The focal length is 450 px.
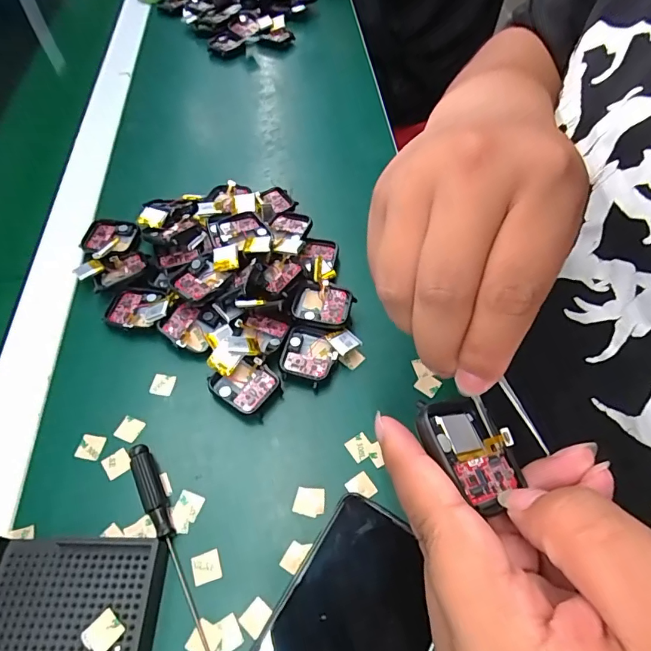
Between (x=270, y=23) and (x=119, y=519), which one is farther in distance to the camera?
(x=270, y=23)

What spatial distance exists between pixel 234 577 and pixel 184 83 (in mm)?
545

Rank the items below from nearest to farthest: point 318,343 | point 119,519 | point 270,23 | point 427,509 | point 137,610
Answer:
point 427,509, point 137,610, point 119,519, point 318,343, point 270,23

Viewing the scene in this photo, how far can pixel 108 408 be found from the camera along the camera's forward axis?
1.023 feet

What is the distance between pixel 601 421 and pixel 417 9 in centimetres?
87.1

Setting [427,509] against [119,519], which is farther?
[119,519]

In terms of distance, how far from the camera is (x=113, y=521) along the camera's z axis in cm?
27.2

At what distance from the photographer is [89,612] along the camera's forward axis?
0.24 m

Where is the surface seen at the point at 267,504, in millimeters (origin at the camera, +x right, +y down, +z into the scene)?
(-36, 111, 282)

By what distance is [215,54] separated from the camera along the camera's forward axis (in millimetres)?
589

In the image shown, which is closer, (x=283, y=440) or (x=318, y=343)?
(x=283, y=440)

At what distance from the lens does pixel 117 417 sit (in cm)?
30.9

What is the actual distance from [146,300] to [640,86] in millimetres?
332

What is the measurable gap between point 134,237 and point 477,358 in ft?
1.07

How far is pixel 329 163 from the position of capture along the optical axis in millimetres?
475

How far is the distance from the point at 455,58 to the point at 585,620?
1011 mm

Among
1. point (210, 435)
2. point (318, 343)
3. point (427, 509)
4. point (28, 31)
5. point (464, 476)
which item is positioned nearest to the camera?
point (427, 509)

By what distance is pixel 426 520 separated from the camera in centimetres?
14.1

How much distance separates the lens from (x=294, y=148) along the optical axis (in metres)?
0.48

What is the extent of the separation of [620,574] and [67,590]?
25.8 cm

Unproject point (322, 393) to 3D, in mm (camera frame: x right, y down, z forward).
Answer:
(-2, 49, 326)

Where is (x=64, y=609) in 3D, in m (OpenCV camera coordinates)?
(-0.136, 0.148, 0.236)

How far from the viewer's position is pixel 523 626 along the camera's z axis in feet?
0.38
